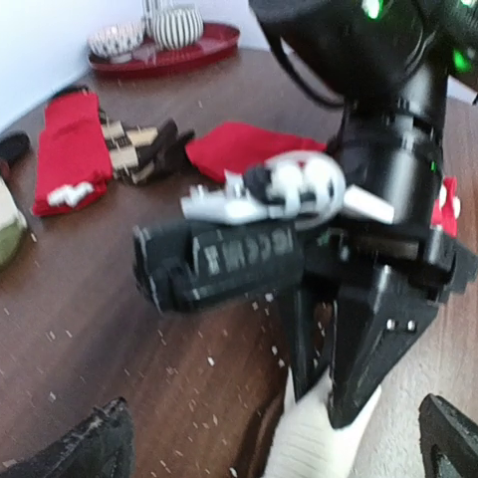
vertical distance from gripper axis to the red sock located at x=72, y=148 (gripper frame)? Answer in a sentence. Jog 2.2 in up.
Relative to the hand, does the red sock located at x=72, y=148 fall on the left or right? Tell me briefly. Should be left.
How far forward is the red sock located at x=72, y=148, measured from the fingertips along where the gripper points? Tell me briefly. Around 10.2 in to go.
